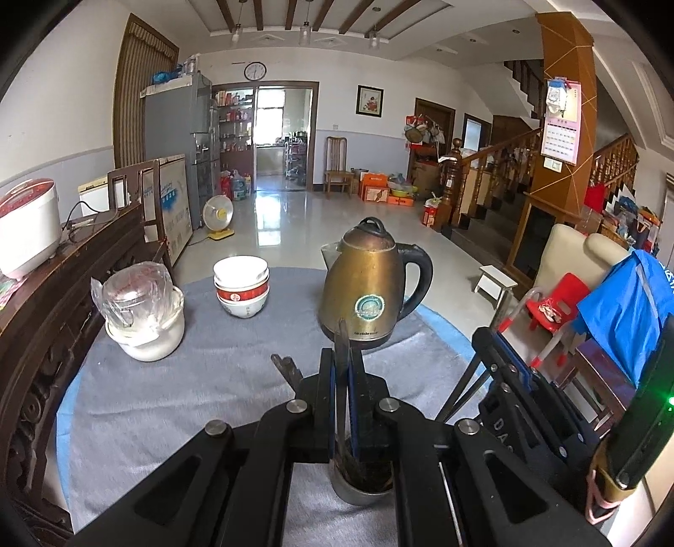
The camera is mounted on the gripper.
the grey tablecloth at 168,399 depth from viewpoint: 340 millimeters
camera range to the brass kettle at 371,290: 434 millimeters
nearer item, the plastic bag at 143,319 vs the metal cup at 362,490: the metal cup
point 292,298 range from camera: 618 millimeters
point 370,355 depth: 477 millimeters
